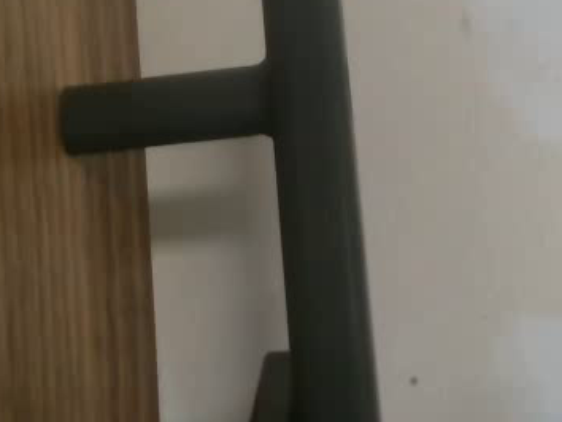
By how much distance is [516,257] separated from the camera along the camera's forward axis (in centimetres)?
23.2

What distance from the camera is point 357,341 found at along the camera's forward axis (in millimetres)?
165

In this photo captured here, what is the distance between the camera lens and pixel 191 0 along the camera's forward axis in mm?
258

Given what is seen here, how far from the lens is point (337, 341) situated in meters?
0.164

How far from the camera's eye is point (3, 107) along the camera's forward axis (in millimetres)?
168

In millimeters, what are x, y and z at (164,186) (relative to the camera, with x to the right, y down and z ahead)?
(-30, -6, 251)

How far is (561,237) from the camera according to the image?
0.231 meters

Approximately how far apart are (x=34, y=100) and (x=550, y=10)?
13.2 centimetres

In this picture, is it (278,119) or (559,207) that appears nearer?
(278,119)

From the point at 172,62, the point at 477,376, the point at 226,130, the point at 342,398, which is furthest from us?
the point at 172,62

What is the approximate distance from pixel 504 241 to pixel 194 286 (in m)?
0.079

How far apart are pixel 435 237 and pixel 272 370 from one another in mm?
83

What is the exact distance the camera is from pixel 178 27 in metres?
0.258

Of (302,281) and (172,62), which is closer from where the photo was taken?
(302,281)

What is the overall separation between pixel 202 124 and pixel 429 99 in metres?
0.081

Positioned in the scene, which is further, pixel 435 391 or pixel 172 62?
pixel 172 62

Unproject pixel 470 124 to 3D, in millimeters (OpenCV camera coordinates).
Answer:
(48, -22, 239)

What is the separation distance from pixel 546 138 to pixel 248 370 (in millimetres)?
94

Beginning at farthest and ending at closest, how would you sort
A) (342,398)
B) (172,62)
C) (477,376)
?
1. (172,62)
2. (477,376)
3. (342,398)

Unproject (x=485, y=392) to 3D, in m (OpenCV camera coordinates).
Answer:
(0.049, 0.044, 0.228)

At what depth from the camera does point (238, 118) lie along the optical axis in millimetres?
180

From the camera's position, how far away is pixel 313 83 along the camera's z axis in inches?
6.78

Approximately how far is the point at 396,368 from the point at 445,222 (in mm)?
38
